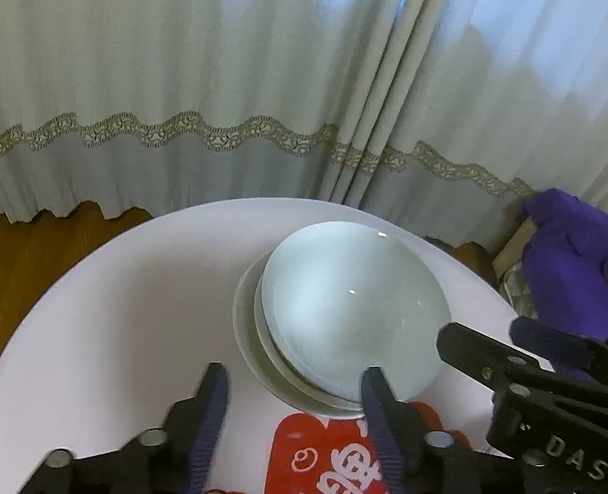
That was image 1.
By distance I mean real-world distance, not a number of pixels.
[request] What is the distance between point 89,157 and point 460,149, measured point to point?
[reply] 129.4 cm
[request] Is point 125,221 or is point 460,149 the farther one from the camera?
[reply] Point 125,221
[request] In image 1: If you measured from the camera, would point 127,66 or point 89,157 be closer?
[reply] Point 127,66
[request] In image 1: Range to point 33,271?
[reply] 108.3 cm
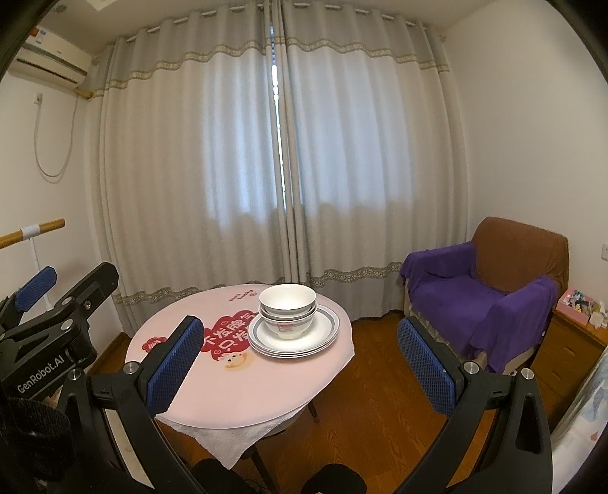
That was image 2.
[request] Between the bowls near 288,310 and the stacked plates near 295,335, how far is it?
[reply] 6.7 cm
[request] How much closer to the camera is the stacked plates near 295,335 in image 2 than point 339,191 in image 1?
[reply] 75.1 cm
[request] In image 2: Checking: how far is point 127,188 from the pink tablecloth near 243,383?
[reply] 142.2 cm
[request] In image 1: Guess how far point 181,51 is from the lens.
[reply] 79.4 cm
